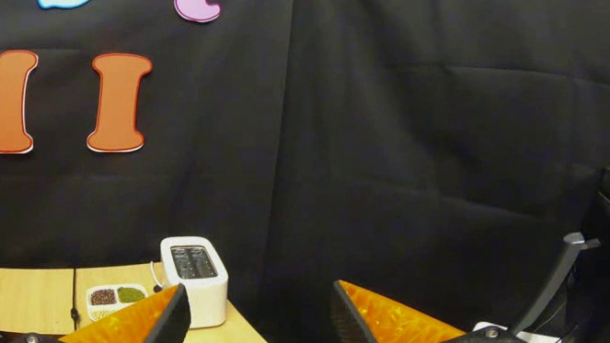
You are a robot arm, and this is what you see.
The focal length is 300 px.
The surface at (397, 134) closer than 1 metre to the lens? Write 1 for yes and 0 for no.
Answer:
1
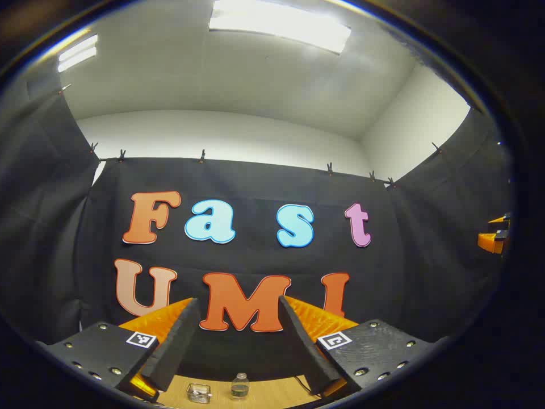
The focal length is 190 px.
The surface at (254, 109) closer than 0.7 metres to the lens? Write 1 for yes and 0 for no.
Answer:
0
